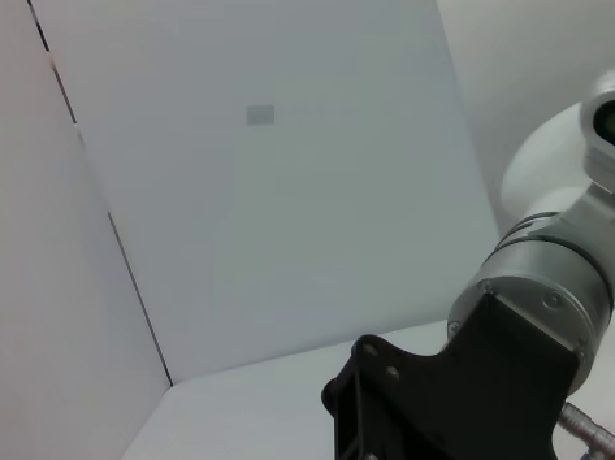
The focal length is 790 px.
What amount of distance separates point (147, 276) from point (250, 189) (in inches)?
6.39

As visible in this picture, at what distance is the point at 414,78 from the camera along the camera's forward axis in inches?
32.11

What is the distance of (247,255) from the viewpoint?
88.5 centimetres

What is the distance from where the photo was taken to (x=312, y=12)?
0.81 m

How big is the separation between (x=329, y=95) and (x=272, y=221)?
151mm

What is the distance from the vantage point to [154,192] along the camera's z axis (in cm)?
88.5

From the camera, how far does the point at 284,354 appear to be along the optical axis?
90.3 cm

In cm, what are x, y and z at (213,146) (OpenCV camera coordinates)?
(-10.2, -9.2, 86.2)

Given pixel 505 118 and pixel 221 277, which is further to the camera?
pixel 505 118

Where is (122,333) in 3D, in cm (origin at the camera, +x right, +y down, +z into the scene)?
(-20.1, 11.3, 85.4)

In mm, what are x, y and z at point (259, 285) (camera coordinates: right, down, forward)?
(-54, 63, 891)

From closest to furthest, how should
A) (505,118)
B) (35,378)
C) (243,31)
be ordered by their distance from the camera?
1. (35,378)
2. (243,31)
3. (505,118)

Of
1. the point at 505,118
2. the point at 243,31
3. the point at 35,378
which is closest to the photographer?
the point at 35,378

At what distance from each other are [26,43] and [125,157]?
0.16m

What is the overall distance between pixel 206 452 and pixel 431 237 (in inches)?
12.72

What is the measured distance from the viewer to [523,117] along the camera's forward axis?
6.720ft

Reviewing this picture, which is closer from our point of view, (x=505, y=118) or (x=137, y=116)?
(x=137, y=116)

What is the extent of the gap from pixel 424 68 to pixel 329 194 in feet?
0.54

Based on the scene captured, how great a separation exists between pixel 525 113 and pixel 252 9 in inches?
53.77

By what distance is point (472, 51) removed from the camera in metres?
1.99

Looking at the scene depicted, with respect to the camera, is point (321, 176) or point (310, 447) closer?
point (310, 447)

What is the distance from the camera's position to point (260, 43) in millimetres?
829

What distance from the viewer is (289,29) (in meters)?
0.82
